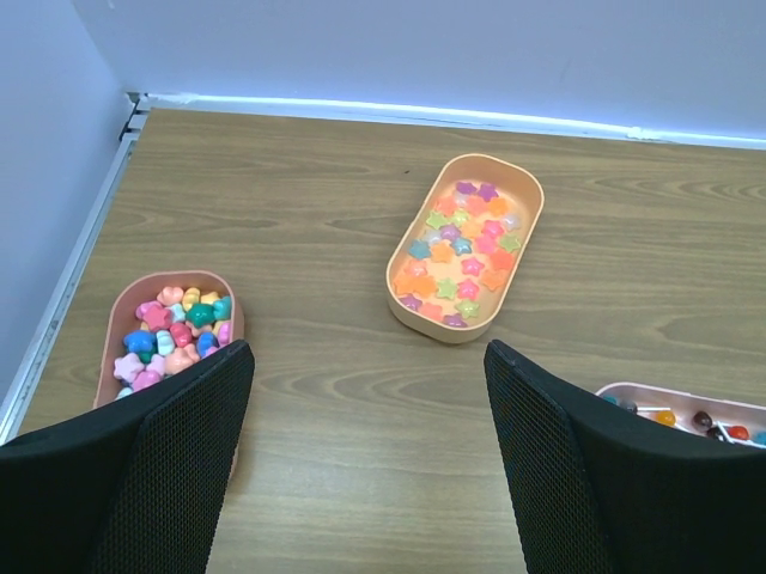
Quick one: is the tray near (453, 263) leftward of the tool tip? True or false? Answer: False.
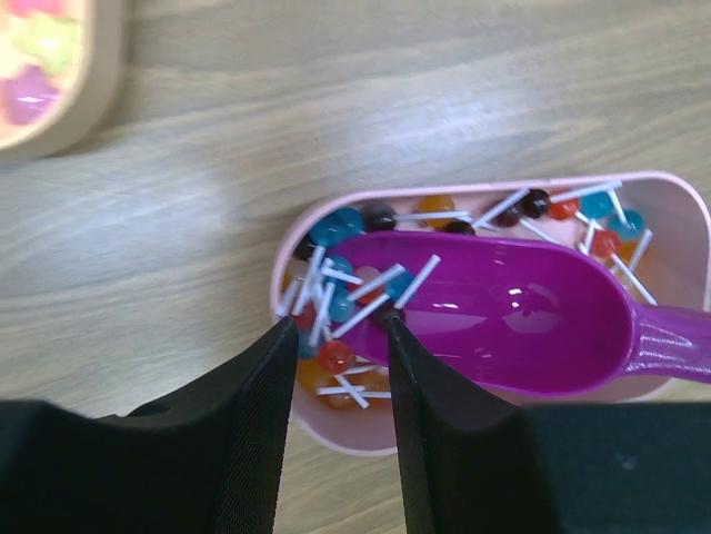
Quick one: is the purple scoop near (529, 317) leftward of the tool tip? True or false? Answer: False.
